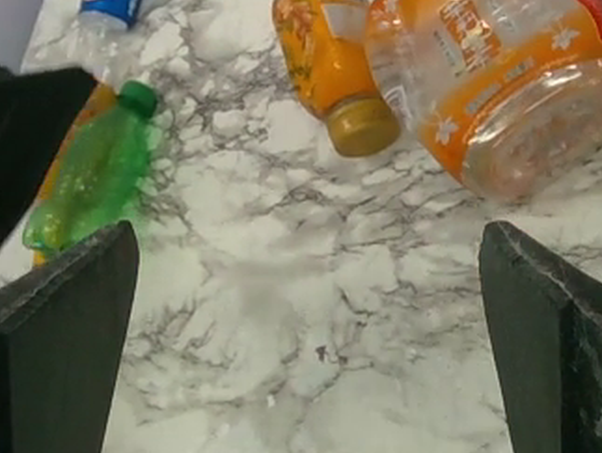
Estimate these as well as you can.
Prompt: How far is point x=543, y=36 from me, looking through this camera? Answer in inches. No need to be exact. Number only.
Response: 13

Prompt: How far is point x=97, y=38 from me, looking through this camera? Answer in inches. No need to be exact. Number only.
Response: 28

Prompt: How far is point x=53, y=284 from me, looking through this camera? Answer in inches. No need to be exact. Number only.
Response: 4

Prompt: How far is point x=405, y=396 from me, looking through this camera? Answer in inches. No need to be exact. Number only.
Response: 16

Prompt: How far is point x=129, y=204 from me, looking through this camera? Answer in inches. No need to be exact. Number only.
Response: 24

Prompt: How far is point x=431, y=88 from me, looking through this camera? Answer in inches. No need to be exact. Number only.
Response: 14

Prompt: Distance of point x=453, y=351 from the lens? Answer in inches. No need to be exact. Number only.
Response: 15

